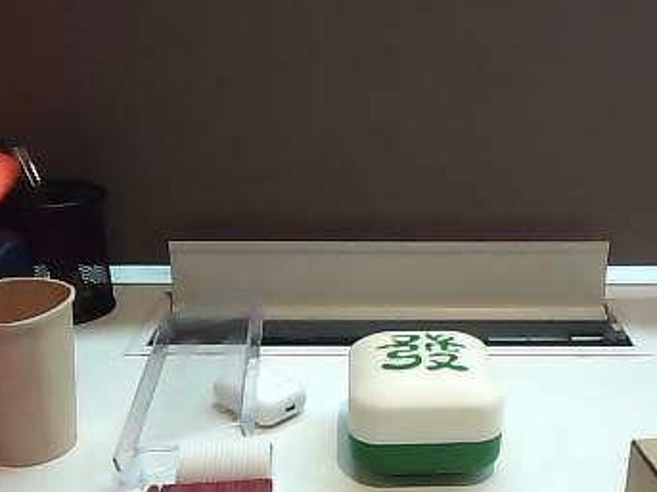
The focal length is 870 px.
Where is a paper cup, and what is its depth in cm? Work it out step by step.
Position in the image: (6, 326)
Edge pixels: (3, 280), (6, 464)
Size in the image = √((6 − 3)² + (464 − 280)²) = 184 px
Actual size ≈ 10.8 cm
Distance from the camera = focal length × actual size / size in the image = 870 × 10.8 / 184 = 51.1 cm
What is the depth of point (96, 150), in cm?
72.1
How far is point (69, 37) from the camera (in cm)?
68.0
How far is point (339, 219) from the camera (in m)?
0.75
